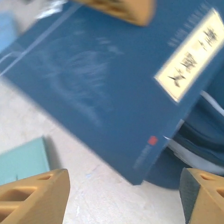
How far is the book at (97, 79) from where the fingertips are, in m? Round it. 0.07 meters.
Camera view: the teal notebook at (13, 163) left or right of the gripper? Left.
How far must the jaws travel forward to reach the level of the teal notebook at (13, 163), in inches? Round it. 5 inches.
